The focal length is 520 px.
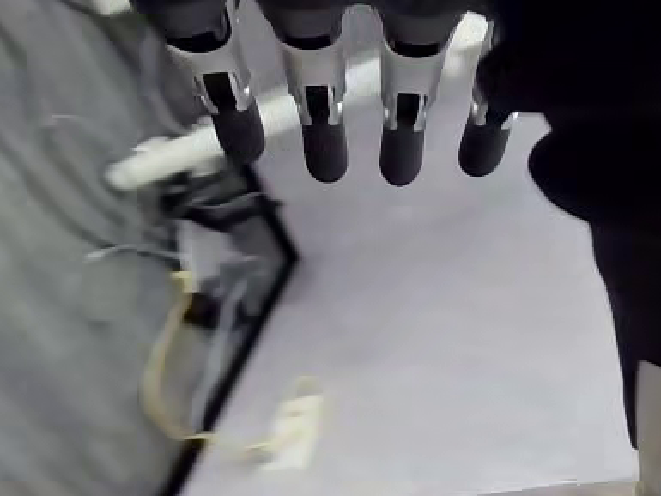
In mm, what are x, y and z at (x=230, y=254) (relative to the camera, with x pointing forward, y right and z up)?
(1077, -190, -12)

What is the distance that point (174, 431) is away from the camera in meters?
0.879

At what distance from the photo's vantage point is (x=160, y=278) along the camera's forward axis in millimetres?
924

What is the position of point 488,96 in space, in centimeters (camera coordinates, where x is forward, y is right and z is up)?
(6.5, 2.0, 2.0)

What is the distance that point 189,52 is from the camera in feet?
0.387

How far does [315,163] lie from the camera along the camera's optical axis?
0.606ft

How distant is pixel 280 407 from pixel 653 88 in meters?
0.991

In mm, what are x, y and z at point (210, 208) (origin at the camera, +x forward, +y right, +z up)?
(1056, -224, 77)

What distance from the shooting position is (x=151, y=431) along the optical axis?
847mm

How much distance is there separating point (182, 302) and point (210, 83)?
0.849m

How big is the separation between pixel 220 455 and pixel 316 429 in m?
0.178

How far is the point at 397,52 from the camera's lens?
133 millimetres

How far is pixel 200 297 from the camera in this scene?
98.0 centimetres

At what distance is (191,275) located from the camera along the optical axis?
978 mm

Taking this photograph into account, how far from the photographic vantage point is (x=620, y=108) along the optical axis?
0.049 m
